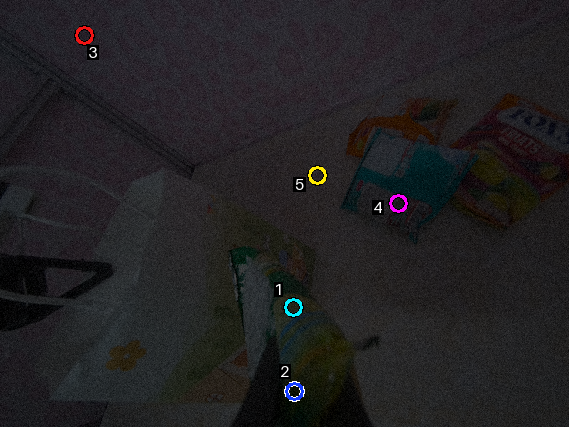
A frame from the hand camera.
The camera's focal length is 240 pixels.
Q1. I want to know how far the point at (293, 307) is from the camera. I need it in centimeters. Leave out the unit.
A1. 8.4

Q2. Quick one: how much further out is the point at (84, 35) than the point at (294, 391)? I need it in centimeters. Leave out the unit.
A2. 49.8

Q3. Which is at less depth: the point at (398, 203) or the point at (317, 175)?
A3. point at (398, 203)

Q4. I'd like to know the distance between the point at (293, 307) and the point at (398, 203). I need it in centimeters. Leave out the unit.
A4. 29.2

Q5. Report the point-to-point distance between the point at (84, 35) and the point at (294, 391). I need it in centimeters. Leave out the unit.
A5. 78.5

